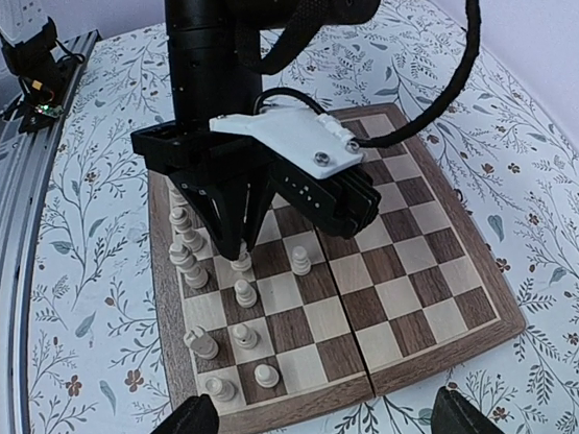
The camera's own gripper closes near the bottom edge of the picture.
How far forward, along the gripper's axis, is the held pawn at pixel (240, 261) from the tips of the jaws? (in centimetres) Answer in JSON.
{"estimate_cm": 17.0}
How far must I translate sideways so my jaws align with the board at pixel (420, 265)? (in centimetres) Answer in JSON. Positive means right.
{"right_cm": 8.5}
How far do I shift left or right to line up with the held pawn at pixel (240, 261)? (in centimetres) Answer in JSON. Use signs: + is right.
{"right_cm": -6.0}
